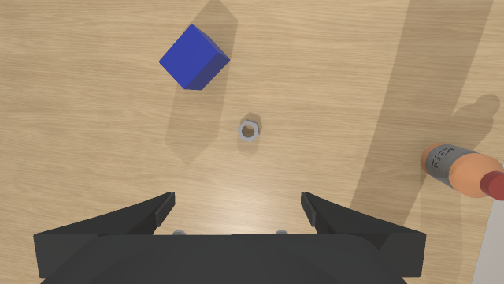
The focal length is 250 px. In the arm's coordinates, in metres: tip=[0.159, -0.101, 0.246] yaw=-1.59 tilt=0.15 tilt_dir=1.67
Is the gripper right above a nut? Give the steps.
Nut: at (243, 135)
Spot straight below the gripper: (270, 130)
Gap right in the picture ≈ -0.043 m
Gap up in the picture ≈ -0.007 m
Picture right, in the arm's axes = (cos(yaw), sin(yaw)) = (cos(-1.59), sin(-1.59)) = (-0.019, -1.000)
Picture up, in the arm's axes = (-sin(yaw), cos(yaw)) = (1.000, -0.019)
Move = gap right × picture right + gap up × picture up = -0.043 × (-0.019, -1.000) + (-0.007) × (1.000, -0.019) = (-0.006, 0.043) m
New position = tip + move = (0.159, -0.101) + (-0.006, 0.043) = (0.153, -0.058) m
Distance to move = √((-0.006)² + 0.043²) = 0.043 m
Lined up (within 0.02 m)? 0.043 ≥ 0.02, so no
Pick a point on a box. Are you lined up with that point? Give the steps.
Box: at (194, 59)
Spot straight below the gripper: (270, 130)
Gap right in the picture ≈ -0.100 m
Gap up in the picture ≈ 0.104 m
Picture right, in the arm's axes = (cos(yaw), sin(yaw)) = (cos(-1.59), sin(-1.59)) = (-0.019, -1.000)
Picture up, in the arm's axes = (-sin(yaw), cos(yaw)) = (1.000, -0.019)
Move = gap right × picture right + gap up × picture up = -0.100 × (-0.019, -1.000) + 0.104 × (1.000, -0.019) = (0.106, 0.098) m
New position = tip + move = (0.159, -0.101) + (0.106, 0.098) = (0.265, -0.003) m
Distance to move = √(0.106² + 0.098²) = 0.144 m
Lined up (within 0.02 m)? 0.144 ≥ 0.02, so no
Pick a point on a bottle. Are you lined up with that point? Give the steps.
Bottle: at (465, 170)
Spot straight below the gripper: (270, 130)
Gap right in the picture ≈ 0.240 m
Gap up in the picture ≈ -0.030 m
Picture right, in the arm's axes = (cos(yaw), sin(yaw)) = (cos(-1.59), sin(-1.59)) = (-0.019, -1.000)
Picture up, in the arm's axes = (-sin(yaw), cos(yaw)) = (1.000, -0.019)
Move = gap right × picture right + gap up × picture up = 0.240 × (-0.019, -1.000) + (-0.030) × (1.000, -0.019) = (-0.035, -0.239) m
New position = tip + move = (0.159, -0.101) + (-0.035, -0.239) = (0.124, -0.340) m
Distance to move = √((-0.035)² + (-0.239)²) = 0.242 m
Lined up (within 0.02 m)? 0.242 ≥ 0.02, so no
